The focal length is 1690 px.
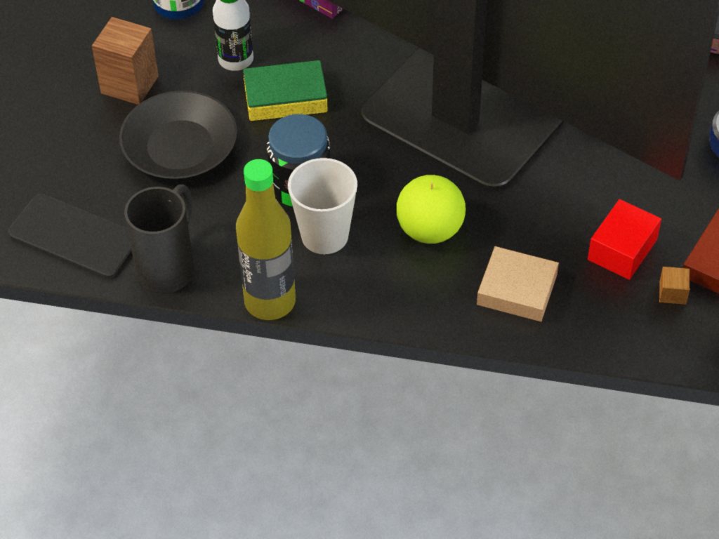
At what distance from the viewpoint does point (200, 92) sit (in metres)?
2.129

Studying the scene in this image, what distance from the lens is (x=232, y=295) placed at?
6.458 ft

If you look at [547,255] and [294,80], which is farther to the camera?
[294,80]

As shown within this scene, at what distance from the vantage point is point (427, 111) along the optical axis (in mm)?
2125

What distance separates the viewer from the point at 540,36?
1934 millimetres

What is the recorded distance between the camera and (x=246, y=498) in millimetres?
2808

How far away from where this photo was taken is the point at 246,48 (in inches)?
85.19

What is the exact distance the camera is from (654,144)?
6.360 feet

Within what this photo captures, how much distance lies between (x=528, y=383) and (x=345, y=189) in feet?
3.435

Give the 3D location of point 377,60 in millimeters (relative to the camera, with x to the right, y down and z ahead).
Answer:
(23, -271, 2193)

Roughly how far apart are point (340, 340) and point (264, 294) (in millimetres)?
106

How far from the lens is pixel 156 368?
296.6 centimetres

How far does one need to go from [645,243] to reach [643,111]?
157 mm

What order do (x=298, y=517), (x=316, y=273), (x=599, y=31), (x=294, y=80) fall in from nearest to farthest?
(x=599, y=31) → (x=316, y=273) → (x=294, y=80) → (x=298, y=517)

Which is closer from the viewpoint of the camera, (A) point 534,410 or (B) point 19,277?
(B) point 19,277

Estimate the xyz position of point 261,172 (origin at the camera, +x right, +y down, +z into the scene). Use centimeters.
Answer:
(-10.3, -10.2, 177.7)

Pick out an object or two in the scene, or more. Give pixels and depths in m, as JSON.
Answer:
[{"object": "block", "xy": [674, 285], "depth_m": 1.931}]

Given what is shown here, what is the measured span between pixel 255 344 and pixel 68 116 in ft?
3.060
